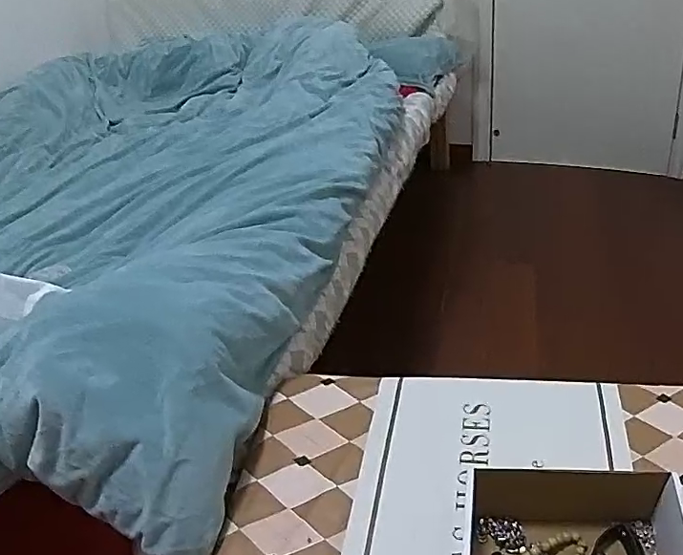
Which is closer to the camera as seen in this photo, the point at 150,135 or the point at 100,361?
the point at 100,361

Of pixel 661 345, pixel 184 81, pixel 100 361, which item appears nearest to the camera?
pixel 100 361

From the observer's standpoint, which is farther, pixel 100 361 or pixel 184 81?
pixel 184 81

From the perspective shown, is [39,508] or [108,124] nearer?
[39,508]

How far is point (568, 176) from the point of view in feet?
7.546

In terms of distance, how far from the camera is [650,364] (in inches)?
50.01

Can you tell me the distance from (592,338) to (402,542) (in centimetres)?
108.2

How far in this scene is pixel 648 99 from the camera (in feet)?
6.949

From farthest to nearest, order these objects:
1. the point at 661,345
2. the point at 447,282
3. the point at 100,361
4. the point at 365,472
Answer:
the point at 447,282 > the point at 661,345 > the point at 365,472 > the point at 100,361

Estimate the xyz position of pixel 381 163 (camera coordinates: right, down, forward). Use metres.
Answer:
(0.075, -0.233, 1.183)

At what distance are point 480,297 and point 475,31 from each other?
1.198 metres

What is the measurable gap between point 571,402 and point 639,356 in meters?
0.860

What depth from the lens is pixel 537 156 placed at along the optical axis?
7.870 feet

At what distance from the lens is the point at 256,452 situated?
0.580 m

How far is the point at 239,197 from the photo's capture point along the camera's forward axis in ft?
2.765

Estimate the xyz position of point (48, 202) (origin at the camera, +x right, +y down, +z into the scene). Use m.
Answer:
(-0.579, -0.171, 1.052)

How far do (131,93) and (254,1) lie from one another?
2.243ft

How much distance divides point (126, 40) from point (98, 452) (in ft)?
8.120

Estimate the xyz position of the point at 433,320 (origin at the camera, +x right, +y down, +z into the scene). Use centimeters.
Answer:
(23.7, 11.1, 150.7)

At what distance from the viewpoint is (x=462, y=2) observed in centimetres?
202.6

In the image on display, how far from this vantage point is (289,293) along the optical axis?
69.5 centimetres

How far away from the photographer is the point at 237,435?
1.778ft

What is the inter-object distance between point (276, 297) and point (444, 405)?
0.746 feet
